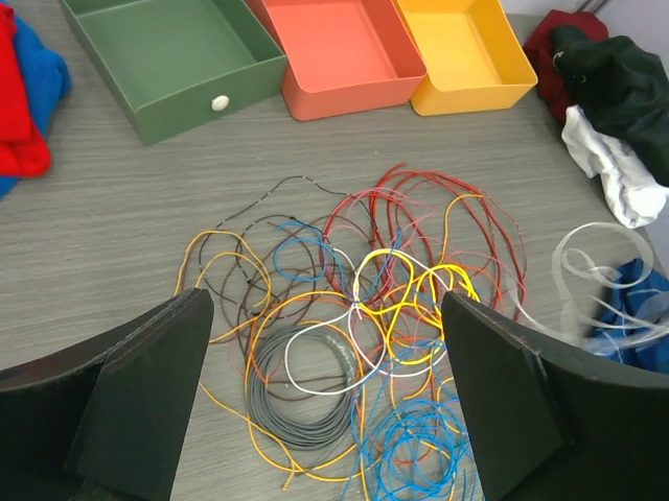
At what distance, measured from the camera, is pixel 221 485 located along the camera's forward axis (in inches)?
14.68

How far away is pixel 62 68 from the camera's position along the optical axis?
1.367ft

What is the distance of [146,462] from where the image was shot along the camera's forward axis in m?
0.098

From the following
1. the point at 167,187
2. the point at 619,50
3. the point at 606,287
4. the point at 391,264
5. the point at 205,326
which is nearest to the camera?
the point at 205,326

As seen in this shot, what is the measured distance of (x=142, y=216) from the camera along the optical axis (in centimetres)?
43.3

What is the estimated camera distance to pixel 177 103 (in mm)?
427

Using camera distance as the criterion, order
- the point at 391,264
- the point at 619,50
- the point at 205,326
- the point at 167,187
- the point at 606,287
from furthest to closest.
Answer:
the point at 606,287 → the point at 619,50 → the point at 391,264 → the point at 167,187 → the point at 205,326

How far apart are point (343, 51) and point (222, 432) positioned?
0.509m

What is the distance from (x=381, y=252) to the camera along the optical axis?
0.458m

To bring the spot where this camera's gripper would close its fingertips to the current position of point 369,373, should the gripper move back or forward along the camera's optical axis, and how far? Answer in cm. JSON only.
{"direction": "forward", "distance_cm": 27.9}

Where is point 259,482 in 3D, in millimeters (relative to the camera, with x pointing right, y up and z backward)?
(-71, -216, -382)

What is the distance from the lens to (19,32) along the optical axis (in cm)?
41.0

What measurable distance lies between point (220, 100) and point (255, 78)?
50 millimetres

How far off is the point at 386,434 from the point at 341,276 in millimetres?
175

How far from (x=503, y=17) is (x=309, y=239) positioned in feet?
1.539

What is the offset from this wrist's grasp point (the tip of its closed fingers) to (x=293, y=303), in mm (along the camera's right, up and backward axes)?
(-42, -37, -296)

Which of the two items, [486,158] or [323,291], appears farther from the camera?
[486,158]

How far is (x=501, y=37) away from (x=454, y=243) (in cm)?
35.2

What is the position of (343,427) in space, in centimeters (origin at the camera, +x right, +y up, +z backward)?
(0.8, -17.6, -41.2)

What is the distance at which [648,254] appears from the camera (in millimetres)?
618

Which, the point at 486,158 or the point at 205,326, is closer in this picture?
the point at 205,326

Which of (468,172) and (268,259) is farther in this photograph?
(468,172)

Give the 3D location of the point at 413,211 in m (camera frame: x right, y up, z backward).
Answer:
(0.100, 0.053, -0.527)

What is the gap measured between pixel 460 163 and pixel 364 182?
0.153 metres

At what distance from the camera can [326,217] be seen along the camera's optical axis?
49.0cm

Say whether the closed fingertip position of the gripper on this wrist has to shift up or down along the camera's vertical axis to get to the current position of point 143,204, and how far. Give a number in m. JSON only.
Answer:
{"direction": "up", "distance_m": 0.070}

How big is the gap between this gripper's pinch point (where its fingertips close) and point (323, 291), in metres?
0.302
